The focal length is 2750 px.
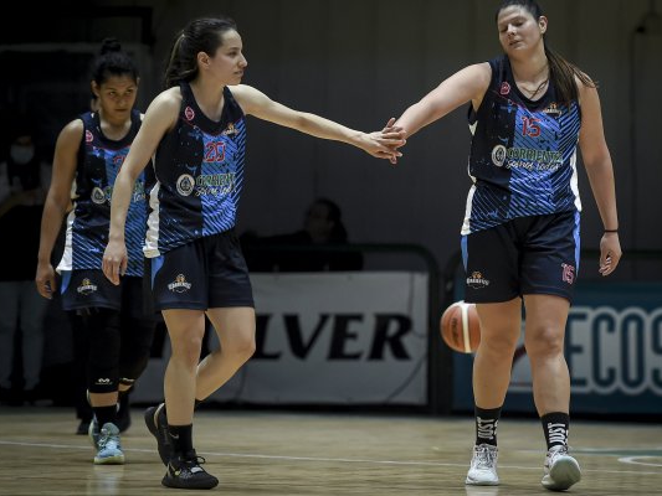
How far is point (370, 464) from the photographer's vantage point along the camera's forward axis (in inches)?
563

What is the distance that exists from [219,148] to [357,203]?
1257cm

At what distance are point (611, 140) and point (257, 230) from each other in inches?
130

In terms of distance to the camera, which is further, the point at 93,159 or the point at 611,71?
the point at 611,71

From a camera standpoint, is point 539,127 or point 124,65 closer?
point 539,127

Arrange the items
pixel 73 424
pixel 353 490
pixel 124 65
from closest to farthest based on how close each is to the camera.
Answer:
pixel 353 490, pixel 124 65, pixel 73 424

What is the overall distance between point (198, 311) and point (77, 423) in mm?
7627

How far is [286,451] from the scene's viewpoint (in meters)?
15.7

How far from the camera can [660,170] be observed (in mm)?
23568

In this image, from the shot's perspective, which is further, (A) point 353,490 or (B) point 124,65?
(B) point 124,65

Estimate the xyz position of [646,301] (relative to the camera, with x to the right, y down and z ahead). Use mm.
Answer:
(2320, 397, 20239)

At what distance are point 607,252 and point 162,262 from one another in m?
2.13

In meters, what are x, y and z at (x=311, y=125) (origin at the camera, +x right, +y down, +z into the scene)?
(-0.09, -0.55, 12.33)

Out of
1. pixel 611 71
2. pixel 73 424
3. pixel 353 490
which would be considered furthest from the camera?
pixel 611 71

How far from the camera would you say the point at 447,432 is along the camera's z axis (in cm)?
1885

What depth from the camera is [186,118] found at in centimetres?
1197

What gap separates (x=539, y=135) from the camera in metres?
12.1

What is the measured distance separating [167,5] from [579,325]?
595cm

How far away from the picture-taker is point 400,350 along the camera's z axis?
21.4 meters

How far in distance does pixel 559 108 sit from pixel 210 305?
1.77 m

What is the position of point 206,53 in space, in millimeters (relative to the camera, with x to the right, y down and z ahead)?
(-542, -849, 12032)

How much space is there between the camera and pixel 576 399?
20560mm

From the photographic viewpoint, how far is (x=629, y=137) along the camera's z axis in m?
23.6
